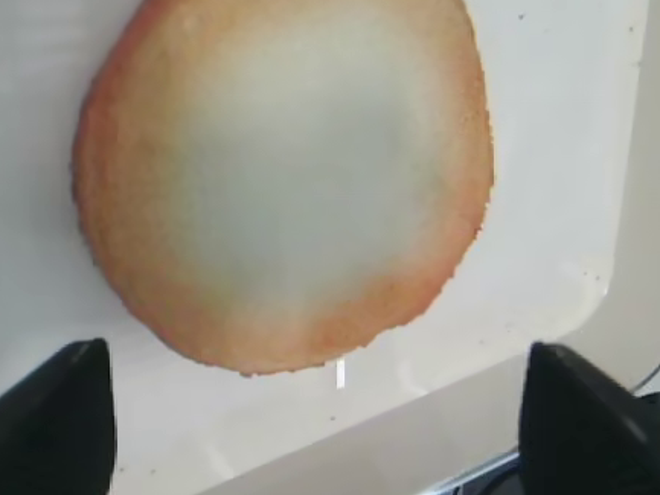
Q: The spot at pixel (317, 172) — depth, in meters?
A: 0.155 meters
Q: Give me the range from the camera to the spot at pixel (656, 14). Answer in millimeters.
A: 197 millimeters
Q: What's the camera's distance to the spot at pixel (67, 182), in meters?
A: 0.142 meters
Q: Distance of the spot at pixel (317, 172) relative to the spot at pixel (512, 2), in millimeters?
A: 65 millimeters
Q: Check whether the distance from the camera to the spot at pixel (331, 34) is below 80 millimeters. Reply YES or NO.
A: NO
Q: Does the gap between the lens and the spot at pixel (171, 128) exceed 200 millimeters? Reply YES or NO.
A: NO
